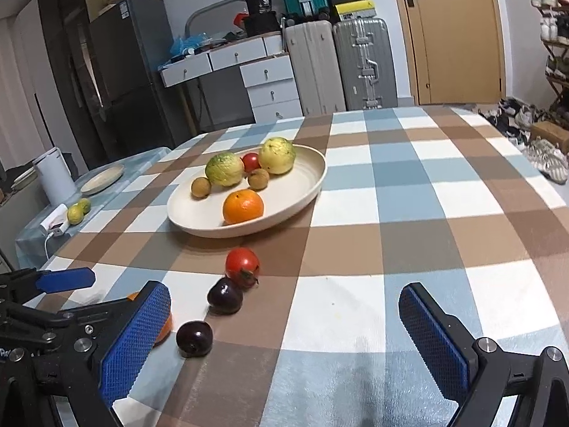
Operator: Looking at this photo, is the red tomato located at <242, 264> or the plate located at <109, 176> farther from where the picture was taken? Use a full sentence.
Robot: Measured from the camera, the farther of the red tomato located at <242, 264> and the plate located at <109, 176> is the plate.
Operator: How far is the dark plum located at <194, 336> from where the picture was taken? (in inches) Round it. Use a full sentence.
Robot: From where the picture was taken, the dark plum located at <194, 336> is about 6 inches away.
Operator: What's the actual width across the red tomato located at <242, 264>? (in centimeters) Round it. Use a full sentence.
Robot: To grasp the red tomato located at <242, 264>, the gripper must open about 3 centimeters.
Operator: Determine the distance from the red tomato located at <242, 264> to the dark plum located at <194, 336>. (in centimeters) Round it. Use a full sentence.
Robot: A straight line from the red tomato located at <242, 264> to the dark plum located at <194, 336> would be 7 centimeters long.
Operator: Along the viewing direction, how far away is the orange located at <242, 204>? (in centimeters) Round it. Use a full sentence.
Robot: The z-distance from the camera to the orange located at <242, 204> is 26 centimeters.
